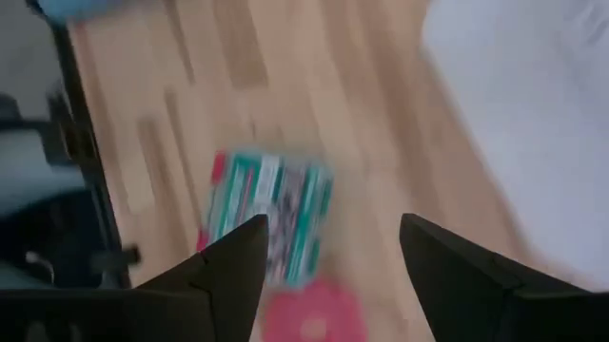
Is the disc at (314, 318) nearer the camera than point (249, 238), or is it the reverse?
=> point (249, 238)
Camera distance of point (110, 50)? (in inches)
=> 15.7
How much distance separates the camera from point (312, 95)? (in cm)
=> 39.7
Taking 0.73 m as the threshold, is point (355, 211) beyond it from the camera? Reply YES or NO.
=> NO
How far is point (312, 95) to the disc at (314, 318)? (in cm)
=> 28.1
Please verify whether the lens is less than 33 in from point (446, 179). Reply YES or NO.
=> YES
